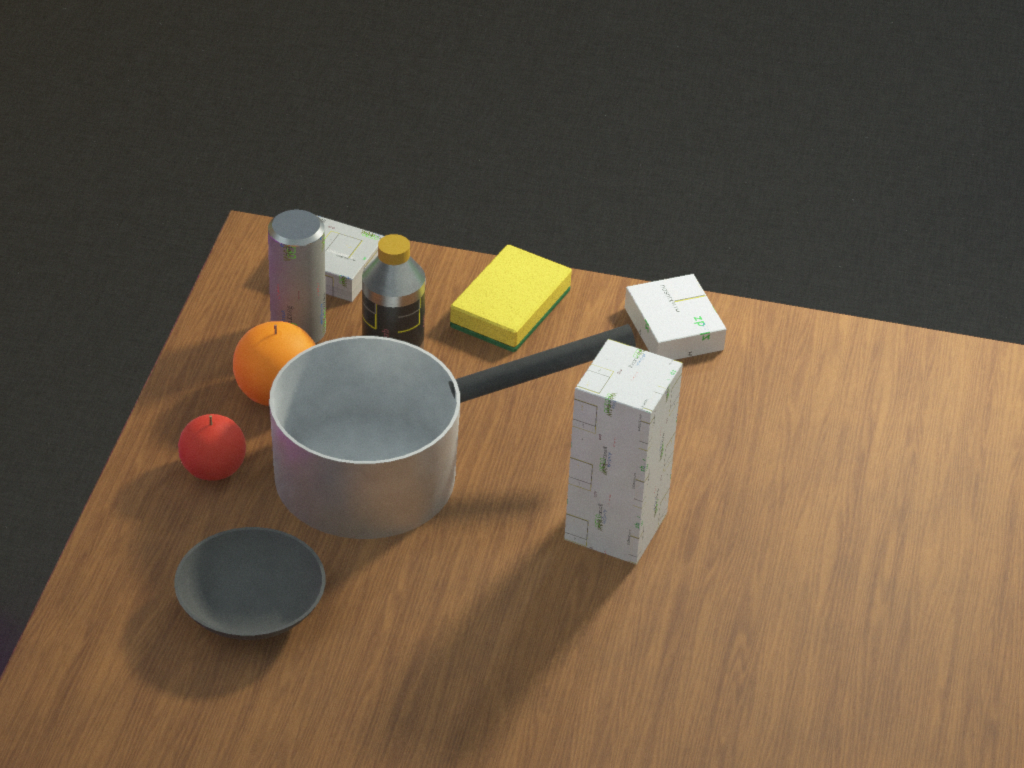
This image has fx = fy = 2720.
**Question:** Estimate the distance between the camera and the sponge at (510, 298). (Unit: meters)
**Answer:** 2.64 m.

**Question:** Between the surface at (350, 217) and the bowl at (249, 582), what's closest to the camera?
**Answer:** The bowl at (249, 582).

**Question:** In this photo, does the can at (298, 271) lie less than 1 m from the point the shot was taken from? True or false?
**Answer:** False.

**Question:** how far the can at (298, 271) from the surface at (374, 292)
(Unit: meters)
**Answer:** 0.07 m.

**Question:** How far are the pot at (384, 421) and the sponge at (510, 298) from each other? (Unit: meters)
**Answer:** 0.20 m.

